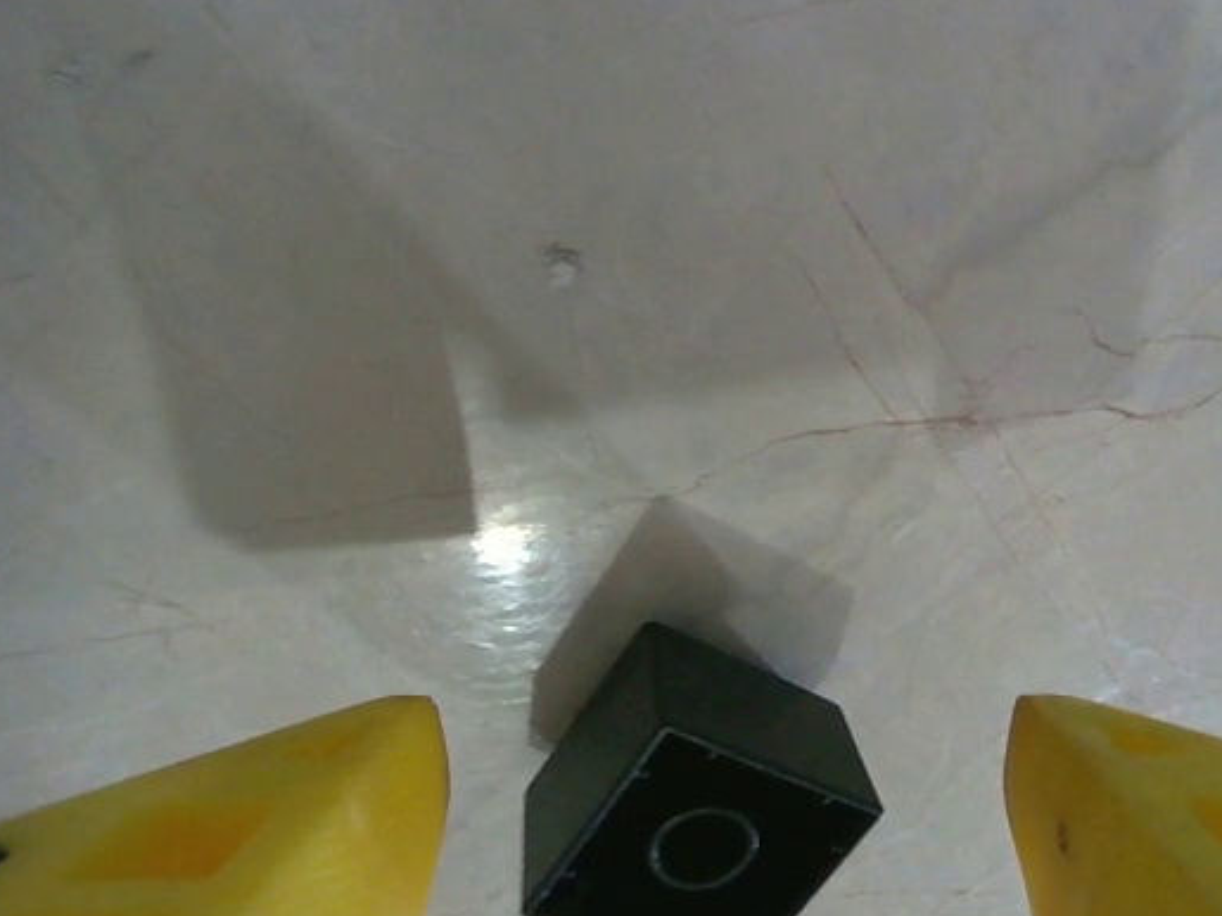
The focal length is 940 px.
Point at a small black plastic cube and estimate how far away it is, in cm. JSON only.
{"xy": [701, 796], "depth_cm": 10.6}
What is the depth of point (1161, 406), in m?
0.123
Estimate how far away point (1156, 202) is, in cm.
11.2
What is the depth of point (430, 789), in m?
0.089
